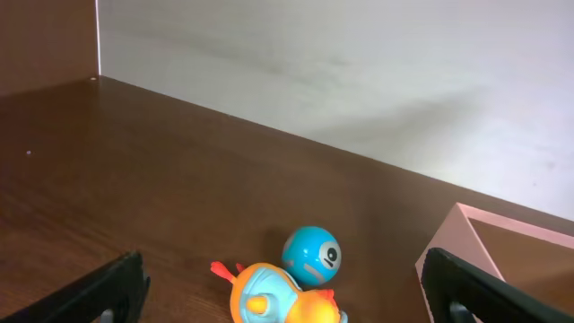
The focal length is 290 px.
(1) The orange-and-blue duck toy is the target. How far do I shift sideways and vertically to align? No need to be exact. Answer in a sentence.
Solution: You point straight at the orange-and-blue duck toy after moving 1 cm to the left and 12 cm down.
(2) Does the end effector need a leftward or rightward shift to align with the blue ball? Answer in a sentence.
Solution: In this image, the blue ball sits on the gripper's right.
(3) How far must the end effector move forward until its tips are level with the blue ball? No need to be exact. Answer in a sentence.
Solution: The approach depth from the fingertips to the blue ball is about 14 cm.
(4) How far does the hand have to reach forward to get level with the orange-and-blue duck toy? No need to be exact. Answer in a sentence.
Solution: Moving straight along its axis, the tool tip reaches the level of the orange-and-blue duck toy after 8 cm.
